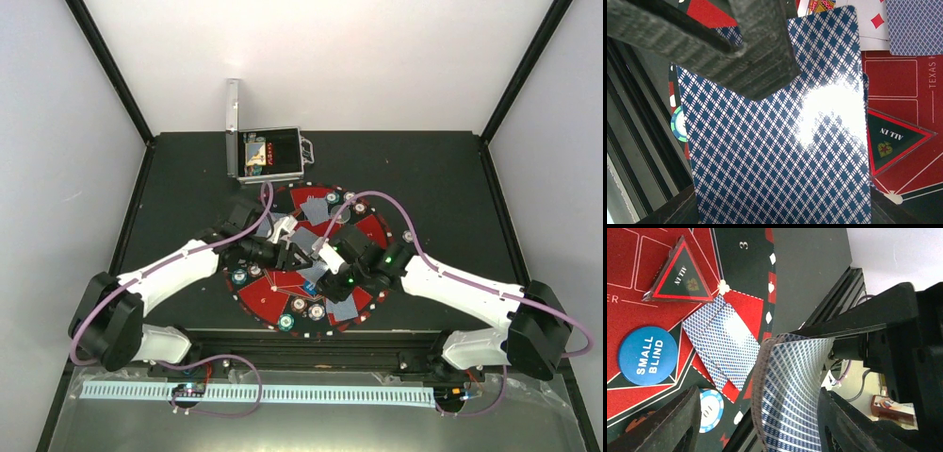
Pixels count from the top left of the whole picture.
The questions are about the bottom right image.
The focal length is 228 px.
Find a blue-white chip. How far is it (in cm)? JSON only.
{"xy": [709, 410], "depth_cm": 22.0}
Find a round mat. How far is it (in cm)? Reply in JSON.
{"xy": [607, 257], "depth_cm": 16.5}
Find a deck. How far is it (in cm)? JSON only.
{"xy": [796, 396], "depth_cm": 10.9}
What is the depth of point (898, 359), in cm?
15.3
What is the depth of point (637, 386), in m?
0.181
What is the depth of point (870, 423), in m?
0.063
